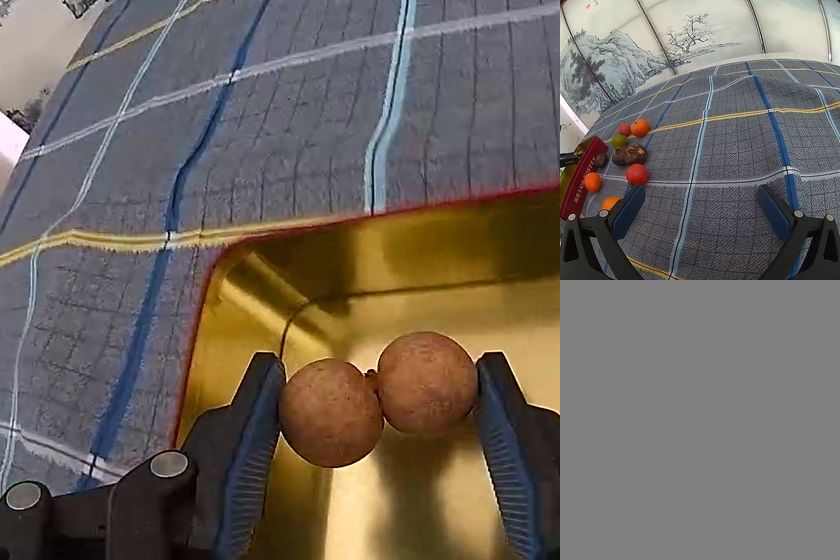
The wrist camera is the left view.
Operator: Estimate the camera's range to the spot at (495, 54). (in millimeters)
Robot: roughly 187 mm
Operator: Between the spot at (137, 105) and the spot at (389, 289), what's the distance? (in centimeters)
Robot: roughly 24.3 cm
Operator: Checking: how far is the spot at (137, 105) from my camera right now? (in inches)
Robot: roughly 12.7 in
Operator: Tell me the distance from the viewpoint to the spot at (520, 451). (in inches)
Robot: roughly 3.0 in
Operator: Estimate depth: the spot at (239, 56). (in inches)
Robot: roughly 11.2 in
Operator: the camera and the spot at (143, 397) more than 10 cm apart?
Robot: yes
